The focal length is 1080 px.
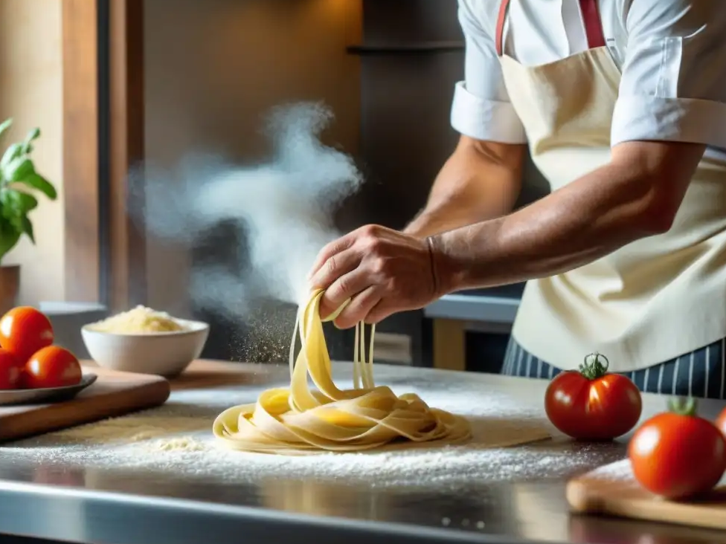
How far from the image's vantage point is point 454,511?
104 cm

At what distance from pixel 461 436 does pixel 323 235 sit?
6.16 ft

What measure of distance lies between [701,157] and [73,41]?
1666mm

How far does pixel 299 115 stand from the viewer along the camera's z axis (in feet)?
10.2

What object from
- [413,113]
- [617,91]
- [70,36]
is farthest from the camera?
[413,113]

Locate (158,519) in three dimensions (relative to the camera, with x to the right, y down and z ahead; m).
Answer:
(-0.20, 0.25, 1.07)

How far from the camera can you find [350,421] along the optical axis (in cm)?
135

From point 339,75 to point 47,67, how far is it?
866 mm

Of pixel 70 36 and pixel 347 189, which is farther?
pixel 347 189

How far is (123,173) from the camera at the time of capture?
272cm

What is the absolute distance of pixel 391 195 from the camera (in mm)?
3200

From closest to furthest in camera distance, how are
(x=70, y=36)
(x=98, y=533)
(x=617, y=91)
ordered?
1. (x=98, y=533)
2. (x=617, y=91)
3. (x=70, y=36)

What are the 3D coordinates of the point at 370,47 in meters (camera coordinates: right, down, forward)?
(0.02, -0.66, 3.17)

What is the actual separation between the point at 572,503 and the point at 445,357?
201cm

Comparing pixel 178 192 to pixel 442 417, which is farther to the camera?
pixel 178 192

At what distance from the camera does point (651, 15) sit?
57.6 inches

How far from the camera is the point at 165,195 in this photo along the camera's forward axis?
285cm

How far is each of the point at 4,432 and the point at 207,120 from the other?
5.51 feet

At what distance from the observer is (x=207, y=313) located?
117 inches

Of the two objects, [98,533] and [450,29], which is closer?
[98,533]

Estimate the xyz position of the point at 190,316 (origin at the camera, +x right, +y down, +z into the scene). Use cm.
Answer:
(-47, 12, 294)

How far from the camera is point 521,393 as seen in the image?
1.70m

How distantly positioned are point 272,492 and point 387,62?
222cm
